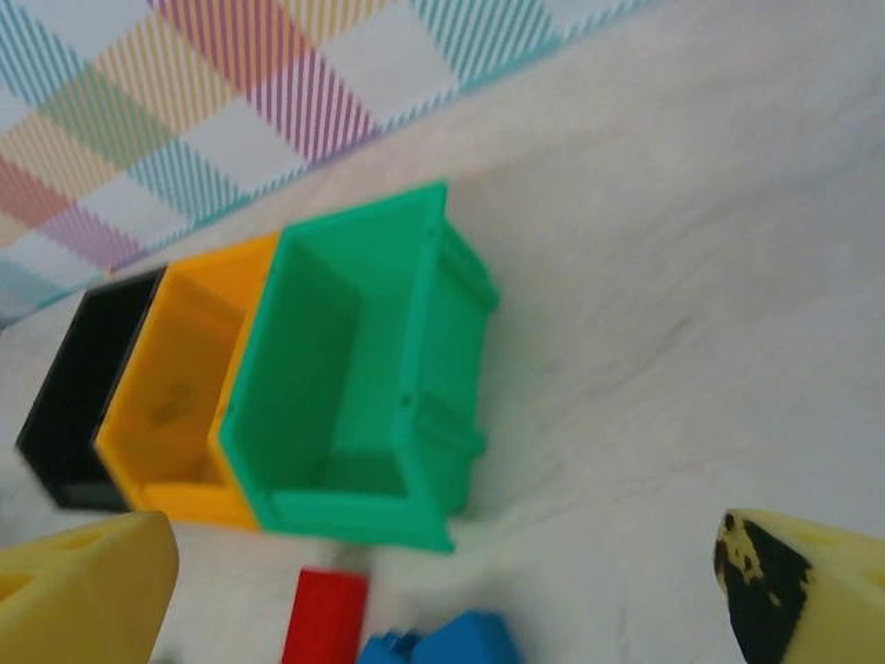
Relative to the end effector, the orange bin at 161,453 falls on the left.
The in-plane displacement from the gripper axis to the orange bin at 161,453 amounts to 0.193 m to the left and 0.167 m down.
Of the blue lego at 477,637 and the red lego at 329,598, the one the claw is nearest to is the blue lego.
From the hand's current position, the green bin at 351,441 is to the left.
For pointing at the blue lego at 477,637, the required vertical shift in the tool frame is down.
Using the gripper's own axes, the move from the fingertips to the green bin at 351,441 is 0.055 m to the left, 0.138 m down and 0.206 m forward.
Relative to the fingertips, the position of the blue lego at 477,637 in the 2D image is lower.
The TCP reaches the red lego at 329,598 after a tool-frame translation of 0.057 m to the left, 0.172 m down and 0.121 m forward.
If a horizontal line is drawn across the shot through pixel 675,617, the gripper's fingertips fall above it.
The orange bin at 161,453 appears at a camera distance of 0.374 m.
